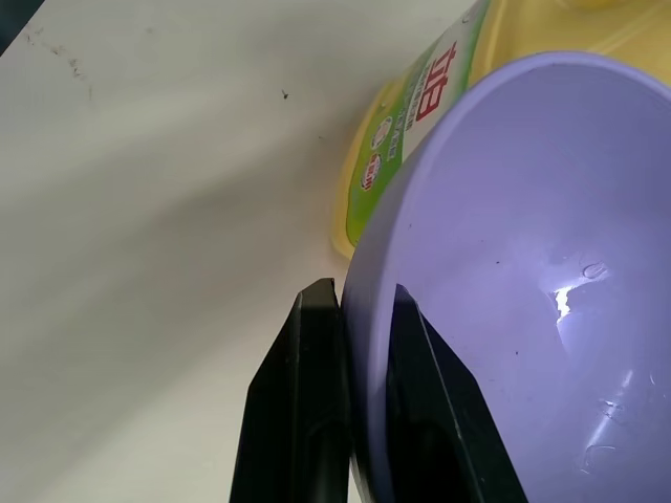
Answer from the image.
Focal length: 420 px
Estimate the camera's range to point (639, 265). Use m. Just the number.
0.140
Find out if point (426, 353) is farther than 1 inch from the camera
Yes.
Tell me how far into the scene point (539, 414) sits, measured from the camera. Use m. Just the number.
0.137
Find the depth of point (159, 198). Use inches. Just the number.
10.0
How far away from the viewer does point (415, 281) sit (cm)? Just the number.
11.9
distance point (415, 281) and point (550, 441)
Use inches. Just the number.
2.9
